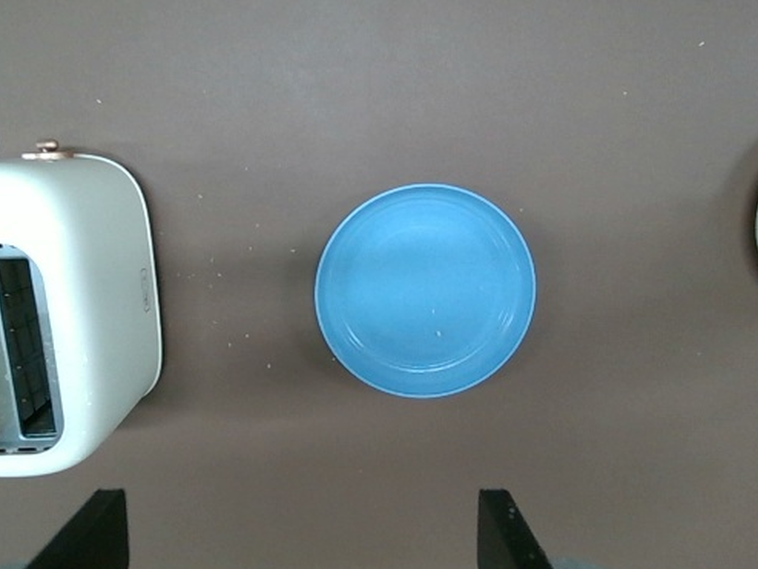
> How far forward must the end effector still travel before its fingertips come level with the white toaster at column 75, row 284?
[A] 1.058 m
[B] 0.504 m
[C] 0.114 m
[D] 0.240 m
[D]
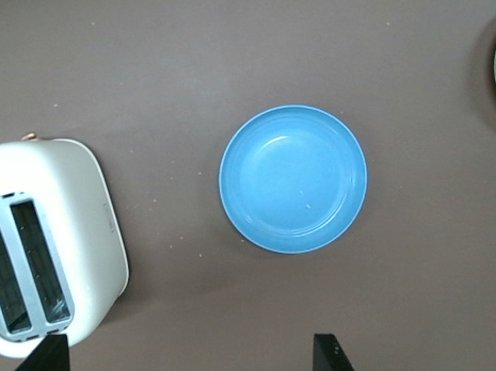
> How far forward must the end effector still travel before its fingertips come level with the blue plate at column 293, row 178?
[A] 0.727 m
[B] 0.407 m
[B]
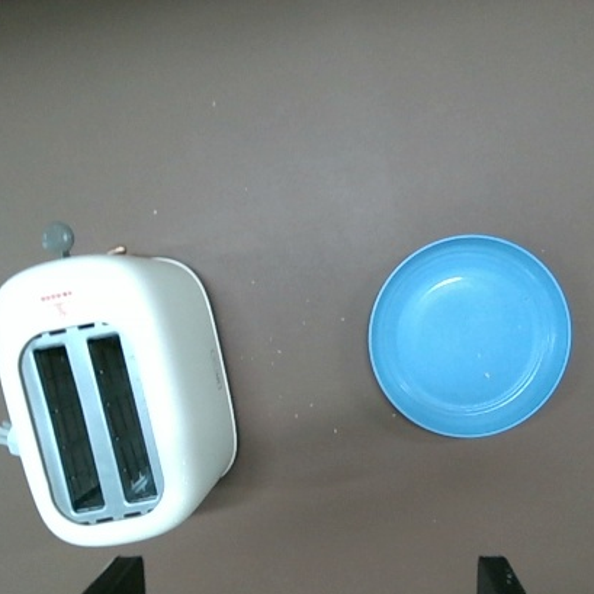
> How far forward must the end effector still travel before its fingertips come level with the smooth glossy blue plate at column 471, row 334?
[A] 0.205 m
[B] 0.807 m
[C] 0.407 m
[C]
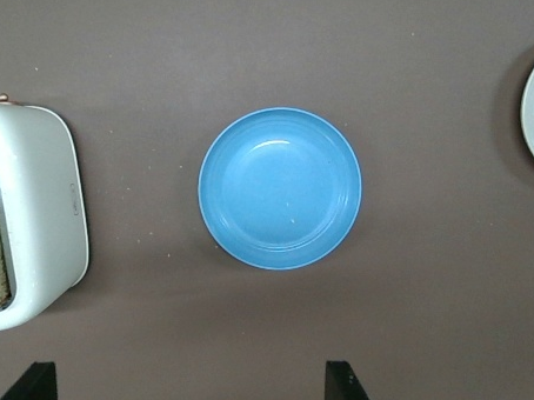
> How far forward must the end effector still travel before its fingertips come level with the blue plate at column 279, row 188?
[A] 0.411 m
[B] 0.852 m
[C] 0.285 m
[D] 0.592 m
[A]
